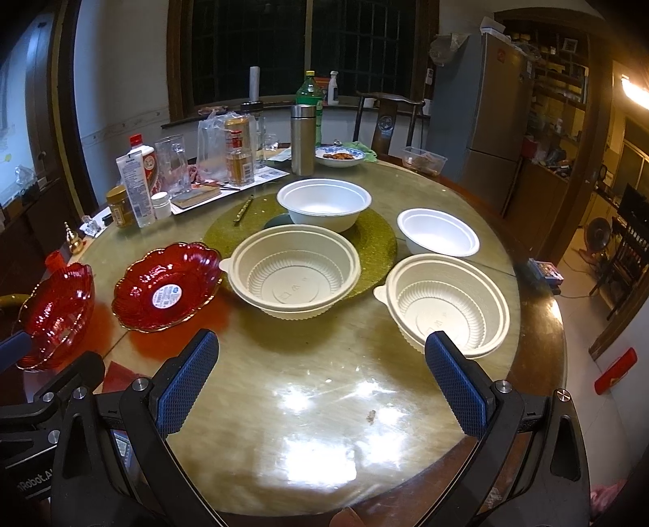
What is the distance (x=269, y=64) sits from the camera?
3.993ft

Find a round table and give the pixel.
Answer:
[325,405]

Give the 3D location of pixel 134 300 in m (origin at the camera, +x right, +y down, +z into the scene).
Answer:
(-0.244, 0.047, 0.256)

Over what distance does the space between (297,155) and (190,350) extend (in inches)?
23.16

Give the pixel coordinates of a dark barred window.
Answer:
(304, 45)

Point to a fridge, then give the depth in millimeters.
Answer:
(483, 117), 1035 millimeters

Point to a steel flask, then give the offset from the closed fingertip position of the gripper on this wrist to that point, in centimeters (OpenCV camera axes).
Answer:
(302,138), offset (-4.9, -34.8, 42.9)

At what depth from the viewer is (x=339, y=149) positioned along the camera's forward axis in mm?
772

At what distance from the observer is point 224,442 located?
0.183m

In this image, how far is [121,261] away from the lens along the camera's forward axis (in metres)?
0.370

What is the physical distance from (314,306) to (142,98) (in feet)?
5.926

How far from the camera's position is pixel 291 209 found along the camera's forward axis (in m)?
0.351

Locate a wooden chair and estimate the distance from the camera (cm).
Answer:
(386, 121), 129.0 cm

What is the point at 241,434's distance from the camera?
0.193 m

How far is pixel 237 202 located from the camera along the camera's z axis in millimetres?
534

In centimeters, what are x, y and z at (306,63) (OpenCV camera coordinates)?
(-10.1, -133.0, 124.8)

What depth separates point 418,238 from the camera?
37.9 centimetres

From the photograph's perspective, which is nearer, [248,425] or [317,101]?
[248,425]

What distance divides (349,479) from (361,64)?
2032mm

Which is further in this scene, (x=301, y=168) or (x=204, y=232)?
(x=301, y=168)

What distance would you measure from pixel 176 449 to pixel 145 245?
390mm
